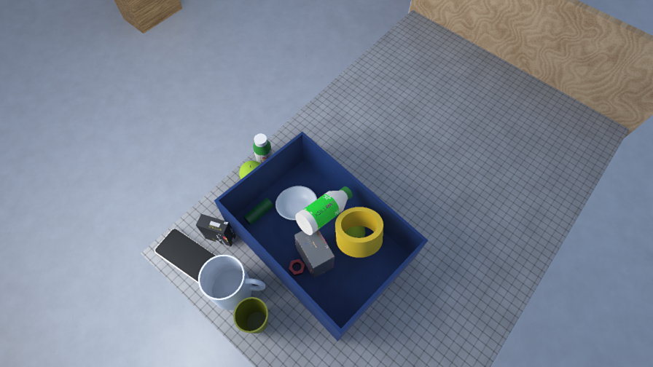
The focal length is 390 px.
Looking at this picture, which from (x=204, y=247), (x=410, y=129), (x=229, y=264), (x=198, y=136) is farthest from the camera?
(x=198, y=136)

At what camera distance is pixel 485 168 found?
1039 millimetres

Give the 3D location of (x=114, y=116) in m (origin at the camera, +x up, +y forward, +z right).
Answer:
(0.332, 1.942, -1.047)

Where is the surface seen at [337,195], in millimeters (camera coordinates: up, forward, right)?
(-26, 847, 24)

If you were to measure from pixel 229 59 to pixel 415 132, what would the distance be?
1.408m

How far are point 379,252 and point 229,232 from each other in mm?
347

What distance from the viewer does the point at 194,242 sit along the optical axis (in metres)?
0.916

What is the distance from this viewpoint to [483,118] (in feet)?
3.663

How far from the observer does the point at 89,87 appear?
202.1 centimetres

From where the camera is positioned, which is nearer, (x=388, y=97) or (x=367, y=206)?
(x=367, y=206)

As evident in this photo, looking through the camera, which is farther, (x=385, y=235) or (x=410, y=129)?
(x=410, y=129)

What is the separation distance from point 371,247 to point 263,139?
366 millimetres

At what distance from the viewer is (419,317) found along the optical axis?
85.9cm

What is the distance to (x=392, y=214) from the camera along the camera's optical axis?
84.7cm

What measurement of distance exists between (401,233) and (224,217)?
40.6 centimetres

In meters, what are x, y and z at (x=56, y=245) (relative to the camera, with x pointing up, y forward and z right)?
(-0.255, 1.632, -1.118)

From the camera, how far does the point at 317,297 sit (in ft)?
2.856

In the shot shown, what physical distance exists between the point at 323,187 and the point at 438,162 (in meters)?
0.316

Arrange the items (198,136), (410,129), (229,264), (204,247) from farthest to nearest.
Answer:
(198,136) > (410,129) > (204,247) > (229,264)

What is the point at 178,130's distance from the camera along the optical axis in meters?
1.912

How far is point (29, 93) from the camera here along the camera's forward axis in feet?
6.543

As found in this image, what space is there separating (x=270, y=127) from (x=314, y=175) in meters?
0.987

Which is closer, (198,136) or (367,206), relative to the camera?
(367,206)
